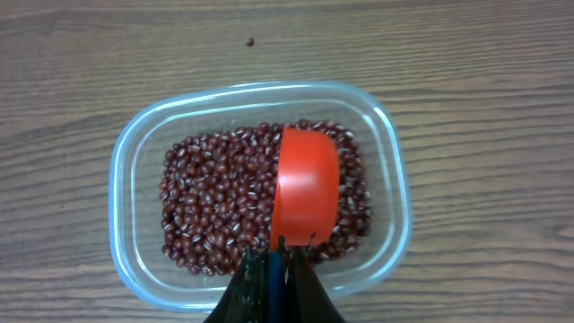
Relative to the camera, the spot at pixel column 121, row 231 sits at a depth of 150 mm.
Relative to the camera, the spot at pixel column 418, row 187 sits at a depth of 226 mm.
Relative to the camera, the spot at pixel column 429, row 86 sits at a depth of 242 mm.
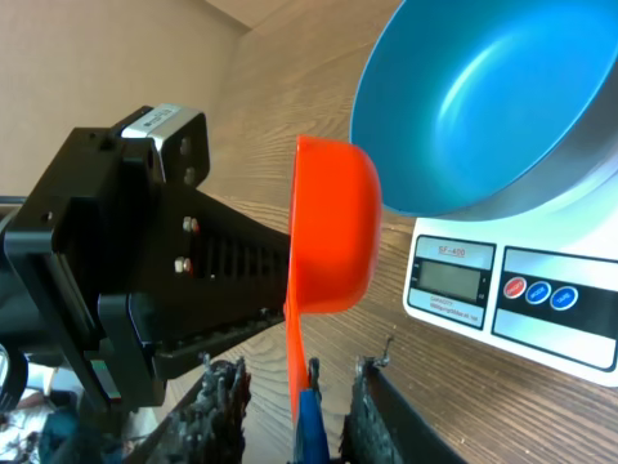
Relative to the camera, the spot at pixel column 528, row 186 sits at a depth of 189 mm.
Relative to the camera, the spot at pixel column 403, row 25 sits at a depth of 282 mm.
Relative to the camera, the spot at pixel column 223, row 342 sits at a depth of 153 mm.
